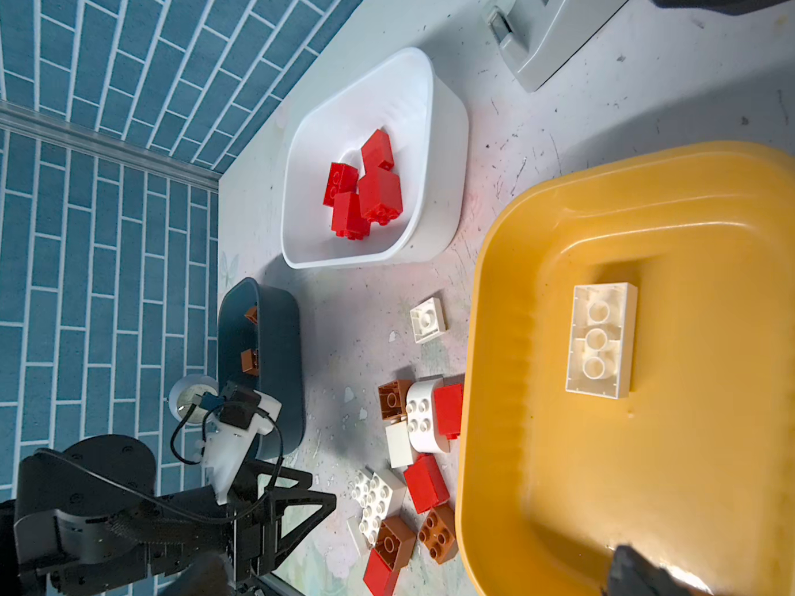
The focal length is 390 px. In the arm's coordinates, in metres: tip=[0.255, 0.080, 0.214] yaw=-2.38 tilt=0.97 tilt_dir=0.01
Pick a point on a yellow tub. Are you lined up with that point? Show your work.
Yellow tub: pixel (683, 469)
Going straight down, the gripper lands at: (654, 468)
Error right in the picture: about 0.015 m
Error up in the picture: about 0.001 m
Picture right, in the arm's axes = (cos(yaw), sin(yaw)) = (cos(-2.38), sin(-2.38)) = (-0.724, -0.690)
Picture up, in the arm's axes = (-sin(yaw), cos(yaw)) = (0.690, -0.724)
Move = error right * picture right + error up * picture up = 0.015 * (-0.724, -0.690) + 0.001 * (0.690, -0.724) = (-0.010, -0.011) m
Goal = tip + move = (0.255, 0.080) + (-0.010, -0.011) = (0.245, 0.069) m
Distance to move = sqrt((-0.010)^2 + (-0.011)^2) = 0.015 m
Lined up (within 0.02 m)? 0.015 < 0.02, so yes
